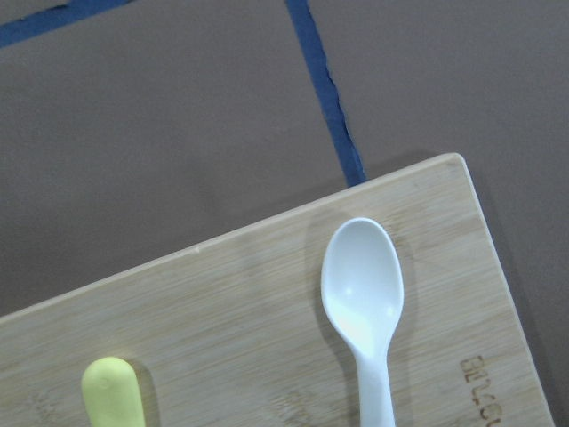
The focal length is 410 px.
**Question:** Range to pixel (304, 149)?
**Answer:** 19 cm

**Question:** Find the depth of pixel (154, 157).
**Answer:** 19 cm

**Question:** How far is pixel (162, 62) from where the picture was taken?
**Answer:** 19 cm

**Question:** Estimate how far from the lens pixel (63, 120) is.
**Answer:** 19 cm

